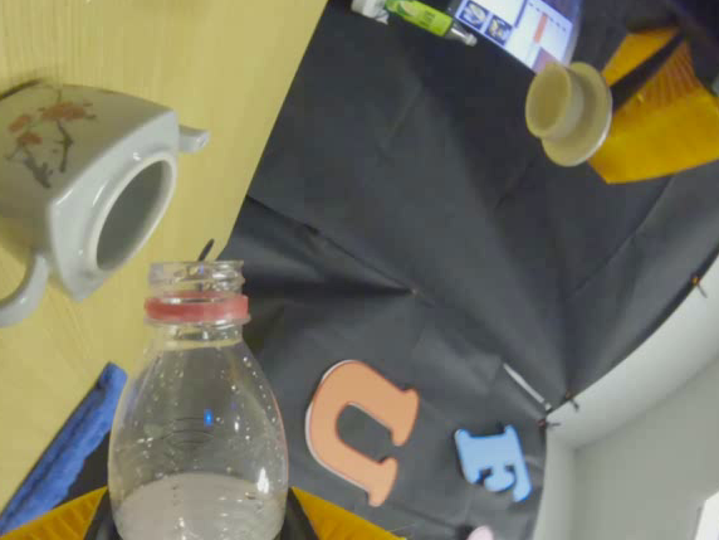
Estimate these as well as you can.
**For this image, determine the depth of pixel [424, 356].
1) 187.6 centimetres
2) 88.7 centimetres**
2

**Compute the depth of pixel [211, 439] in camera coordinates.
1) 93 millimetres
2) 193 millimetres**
1

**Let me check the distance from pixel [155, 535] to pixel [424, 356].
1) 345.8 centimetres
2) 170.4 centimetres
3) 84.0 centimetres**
3

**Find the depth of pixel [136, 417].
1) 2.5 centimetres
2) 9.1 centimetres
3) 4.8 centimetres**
2

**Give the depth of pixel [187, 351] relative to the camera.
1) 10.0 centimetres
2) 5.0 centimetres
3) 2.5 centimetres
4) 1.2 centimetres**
1

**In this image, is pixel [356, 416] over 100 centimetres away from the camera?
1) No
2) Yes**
1

